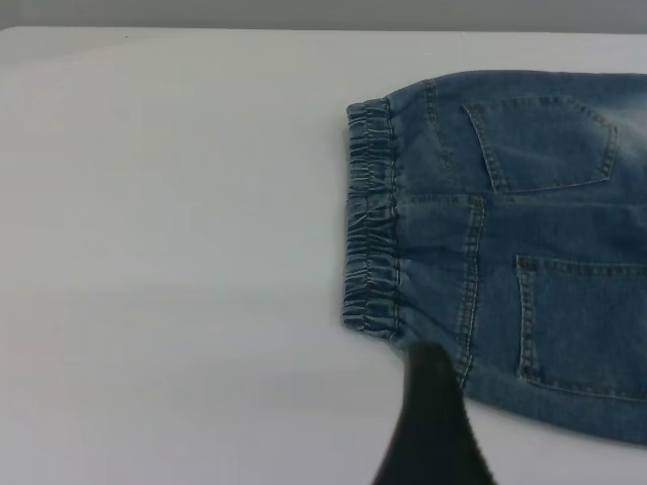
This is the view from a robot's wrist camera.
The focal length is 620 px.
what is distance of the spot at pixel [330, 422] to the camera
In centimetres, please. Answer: 43.7 cm.
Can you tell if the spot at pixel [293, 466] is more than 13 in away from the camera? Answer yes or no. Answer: Yes.
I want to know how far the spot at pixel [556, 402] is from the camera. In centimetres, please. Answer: 45.0 cm.
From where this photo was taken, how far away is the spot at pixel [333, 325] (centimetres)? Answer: 48.2 cm.
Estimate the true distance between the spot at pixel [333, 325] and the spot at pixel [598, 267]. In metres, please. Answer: 0.226 m.
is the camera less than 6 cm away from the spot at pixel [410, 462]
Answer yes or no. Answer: No.
